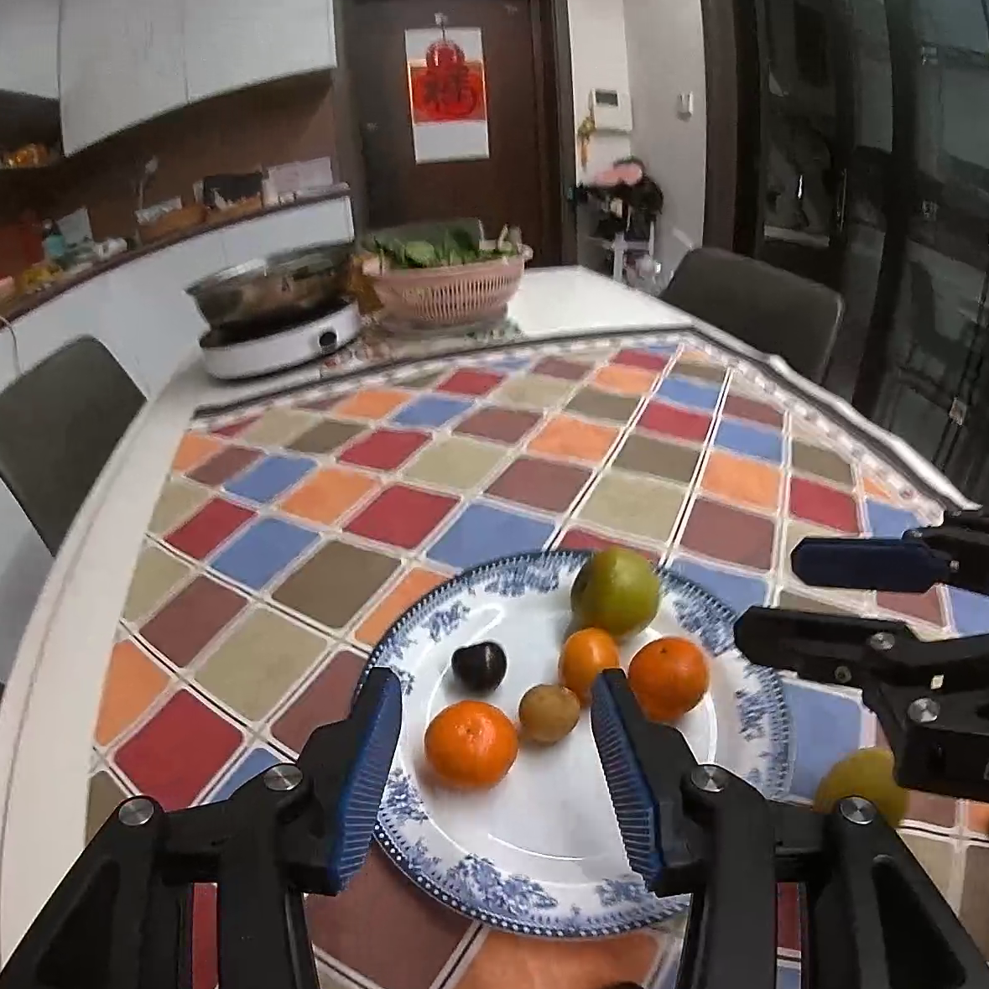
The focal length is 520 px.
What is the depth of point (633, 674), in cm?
23.3
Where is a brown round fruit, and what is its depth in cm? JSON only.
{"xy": [550, 709], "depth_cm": 22.3}
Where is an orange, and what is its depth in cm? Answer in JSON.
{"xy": [471, 743], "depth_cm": 20.4}
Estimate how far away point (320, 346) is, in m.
0.621
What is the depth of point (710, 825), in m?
0.065
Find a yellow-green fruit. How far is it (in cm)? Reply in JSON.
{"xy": [862, 773], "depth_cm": 16.1}
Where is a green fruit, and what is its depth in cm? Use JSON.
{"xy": [616, 591], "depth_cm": 25.1}
